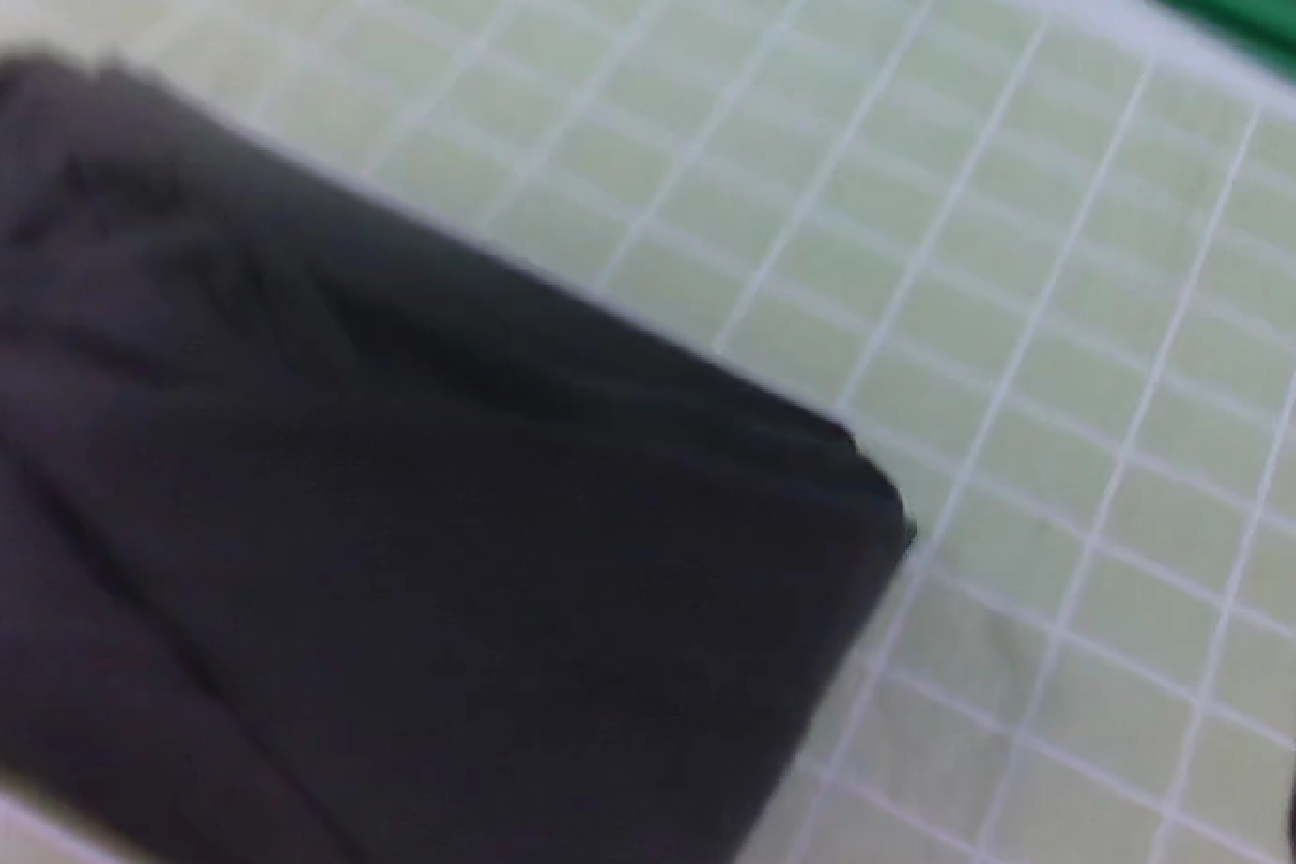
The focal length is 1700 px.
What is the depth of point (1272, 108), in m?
0.693
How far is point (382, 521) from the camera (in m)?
0.486
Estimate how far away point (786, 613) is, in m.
0.492
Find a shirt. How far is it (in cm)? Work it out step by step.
Pixel: (237, 519)
Endpoints: (73, 807), (368, 201)
Span in pixels = √((368 − 73)² + (807 − 201)²) = 674 px
Physical span ≈ 20.9 cm
Depth = focal length × physical span / span in pixels = 1700 × 20.9 / 674 = 52.7 cm
